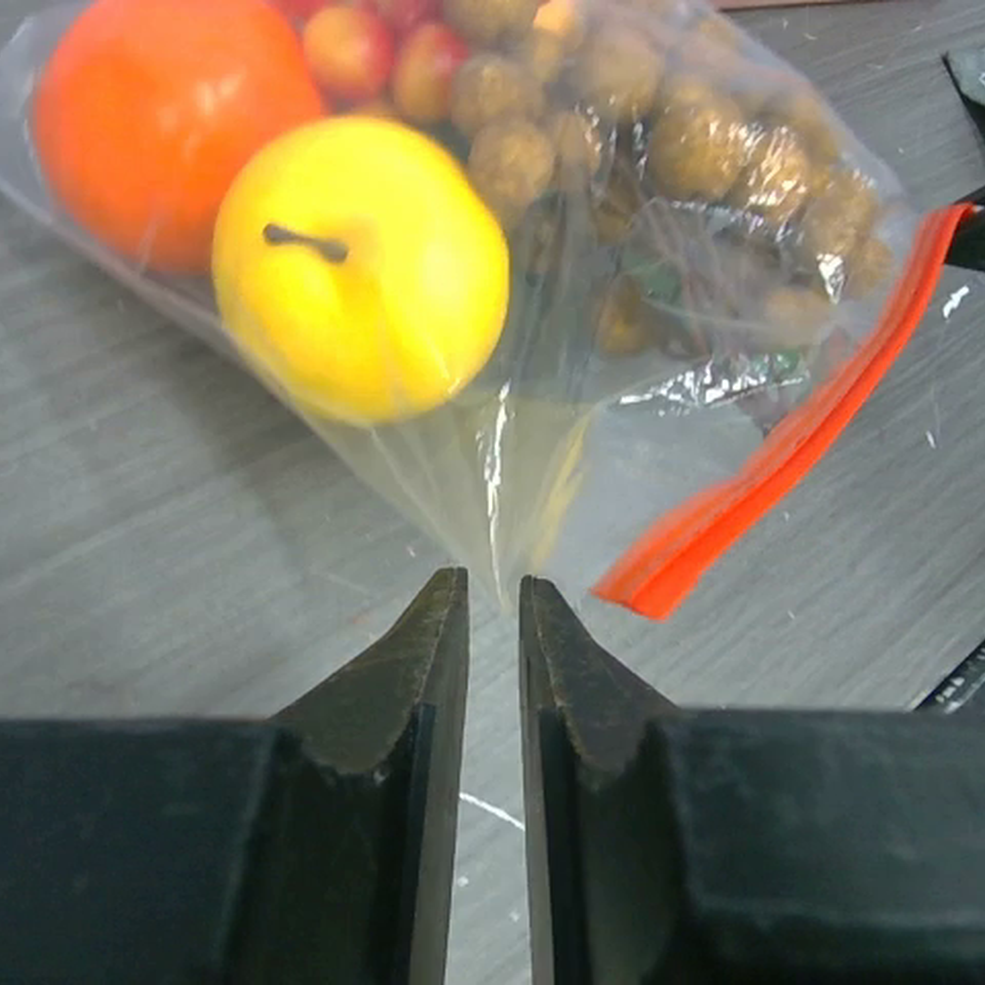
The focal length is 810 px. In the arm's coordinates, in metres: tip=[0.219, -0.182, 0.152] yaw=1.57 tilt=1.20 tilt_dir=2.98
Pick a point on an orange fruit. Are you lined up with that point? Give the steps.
Orange fruit: at (173, 113)
Where the gripper would land, going straight down: (334, 652)
Offset right in the picture ≈ -0.069 m
Offset up in the picture ≈ 0.128 m
Picture right, in the arm's axes = (cos(yaw), sin(yaw)) = (cos(1.57), sin(1.57)) = (0.001, 1.000)
Picture up, in the arm's axes = (-sin(yaw), cos(yaw)) = (-1.000, 0.001)
Move = offset right × picture right + offset up × picture up = -0.069 × (0.001, 1.000) + 0.128 × (-1.000, 0.001) = (-0.128, -0.069) m
Goal = tip + move = (0.219, -0.182) + (-0.128, -0.069) = (0.091, -0.251) m
Distance to move = √((-0.128)² + (-0.069)²) = 0.145 m
Lined up (within 0.02 m)? 0.145 ≥ 0.02, so no
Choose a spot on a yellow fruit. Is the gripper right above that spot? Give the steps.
Yellow fruit: at (358, 267)
Where the gripper would land, going straight down: (334, 652)
Offset right in the picture ≈ -0.022 m, after correcting for the viewing angle (in raw pixels, the point is right of the landing spot)
Offset up in the picture ≈ 0.081 m
Picture right, in the arm's axes = (cos(yaw), sin(yaw)) = (cos(1.57), sin(1.57)) = (0.001, 1.000)
Picture up, in the arm's axes = (-sin(yaw), cos(yaw)) = (-1.000, 0.001)
Move = offset right × picture right + offset up × picture up = -0.022 × (0.001, 1.000) + 0.081 × (-1.000, 0.001) = (-0.081, -0.022) m
Goal = tip + move = (0.219, -0.182) + (-0.081, -0.022) = (0.138, -0.204) m
Distance to move = √((-0.081)² + (-0.022)²) = 0.084 m
Lined up (within 0.02 m)? 0.084 ≥ 0.02, so no
